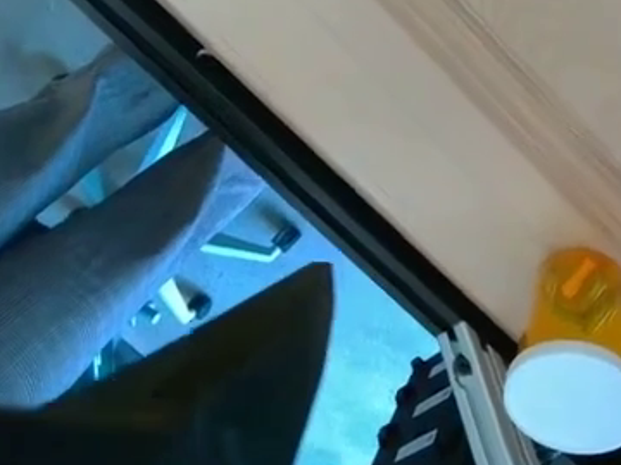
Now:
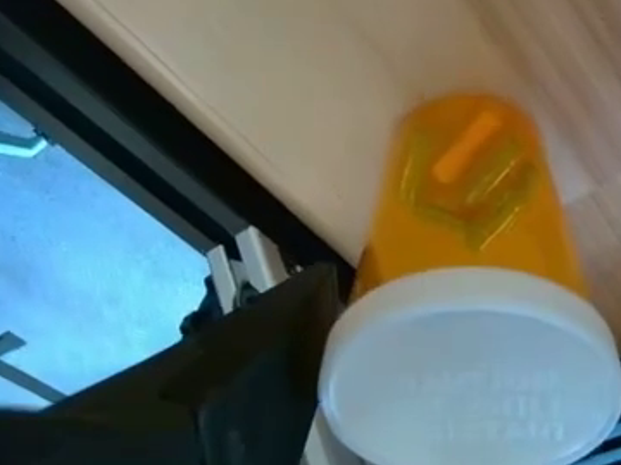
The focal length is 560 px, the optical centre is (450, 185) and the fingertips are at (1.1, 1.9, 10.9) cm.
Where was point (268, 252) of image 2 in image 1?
[471, 336]
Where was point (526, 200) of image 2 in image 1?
[614, 308]
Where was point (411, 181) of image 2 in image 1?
[549, 295]
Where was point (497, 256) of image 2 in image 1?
[596, 338]
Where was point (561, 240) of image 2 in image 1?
out of view
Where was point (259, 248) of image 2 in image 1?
[467, 334]
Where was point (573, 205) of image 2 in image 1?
out of view
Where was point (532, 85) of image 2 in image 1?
[615, 245]
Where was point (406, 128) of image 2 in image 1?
[546, 267]
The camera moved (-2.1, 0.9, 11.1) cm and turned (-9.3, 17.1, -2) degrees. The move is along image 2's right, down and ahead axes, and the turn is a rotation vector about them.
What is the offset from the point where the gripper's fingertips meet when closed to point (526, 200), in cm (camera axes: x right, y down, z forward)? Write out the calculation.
Same point in image 1: (614, 308)
Lens distortion: small
Corrected for the turn = (614, 308) rotated by (9.3, -17.1, 2) degrees = (438, 214)
Disparity in x = 438 - 526 = -88 px
Pixels from centre = 438 - 450 = -12 px
Depth = (focal length * move right - pixels from centre * move ahead) / disparity = (560 * (-2.1) - (-12) * 11.1) / (-88) = (-1176 - (-133.2)) / (-88) = -1042.8 / (-88) = 11.8 cm
Right of the camera = (x - centre x) * depth / focal length = (526 - 450) * 11.8 / 560 = 1.6 cm
Down from the camera = (y - centre y) * depth / focal length = (200 - 185) * 11.8 / 560 = 0.3 cm
Offset = (right, down, depth) - fingertips = (1.6, 0.3, 11.8) - (1.1, 1.9, 10.9) = (0.5, -1.6, 0.9) cm
Would the fingertips close on that exact spot? maybe
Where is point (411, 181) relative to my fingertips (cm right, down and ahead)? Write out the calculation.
Same point in image 1: (549, 295)
Lens distortion: small
Corrected for the turn = (549, 295) rotated by (9.3, -17.1, 2) degrees = (378, 202)
Disparity in x = 378 - 411 = -33 px
Pixels from centre = 378 - 450 = -72 px
Depth = (focal length * move right - pixels from centre * move ahead) / disparity = (560 * (-2.1) - (-72) * 11.1) / (-33) = (-1176 - (-799.2)) / (-33) = -376.8 / (-33) = 11.4 cm
Right of the camera = (x - centre x) * depth / focal length = (411 - 450) * 11.4 / 560 = -0.8 cm
Down from the camera = (y - centre y) * depth / focal length = (181 - 185) * 11.4 / 560 = -0.1 cm
Offset = (right, down, depth) - fingertips = (-0.8, -0.1, 11.4) - (1.1, 1.9, 10.9) = (-1.9, -2.0, 0.5) cm
Would the fingertips close on that exact spot? maybe
